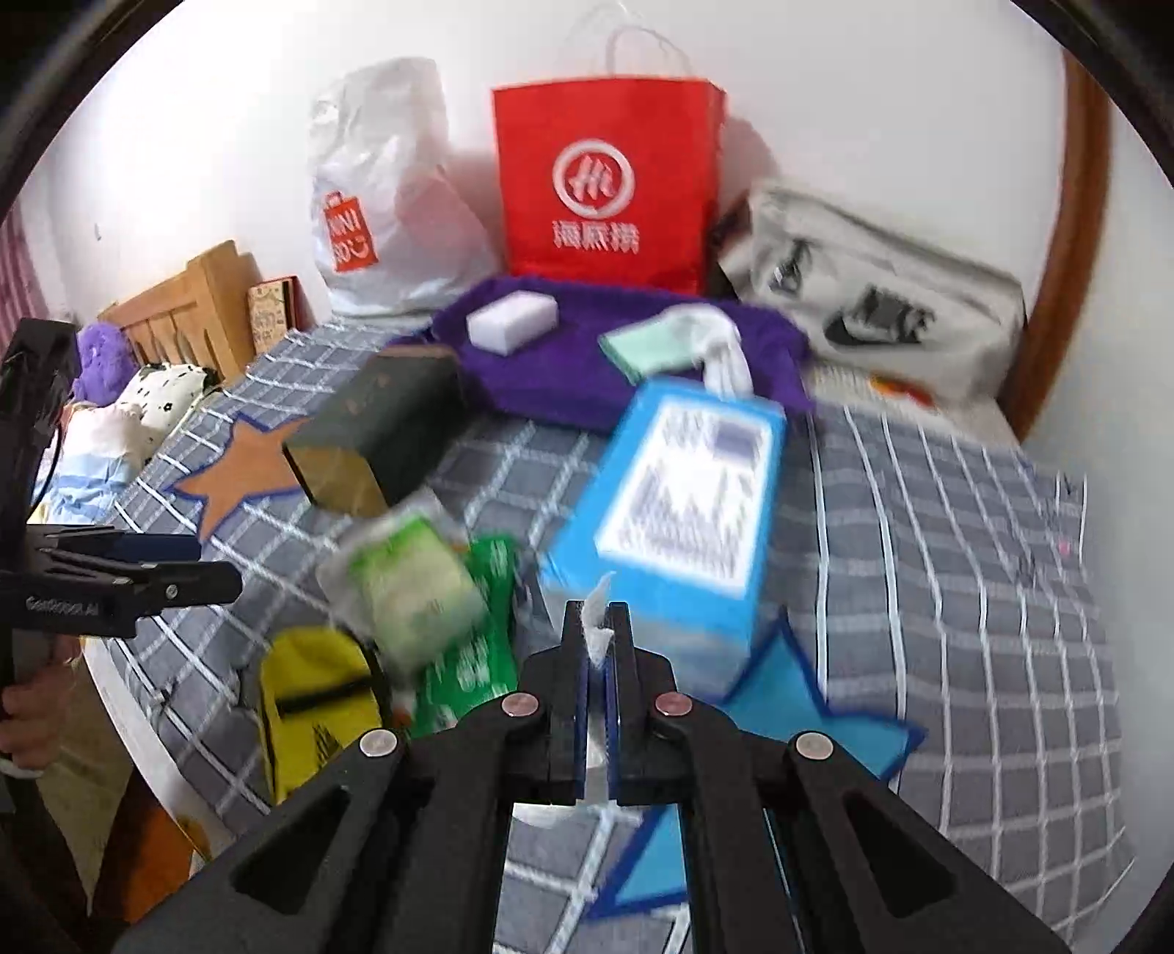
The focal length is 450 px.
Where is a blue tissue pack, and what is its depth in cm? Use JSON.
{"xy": [682, 506], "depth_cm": 19.8}
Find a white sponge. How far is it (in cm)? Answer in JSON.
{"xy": [511, 321], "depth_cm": 38.6}
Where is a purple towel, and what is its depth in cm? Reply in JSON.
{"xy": [559, 366], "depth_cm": 38.5}
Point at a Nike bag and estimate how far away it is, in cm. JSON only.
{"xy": [874, 307], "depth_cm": 35.1}
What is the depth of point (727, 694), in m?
0.191
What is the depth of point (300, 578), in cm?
23.4
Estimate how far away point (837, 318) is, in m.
0.374
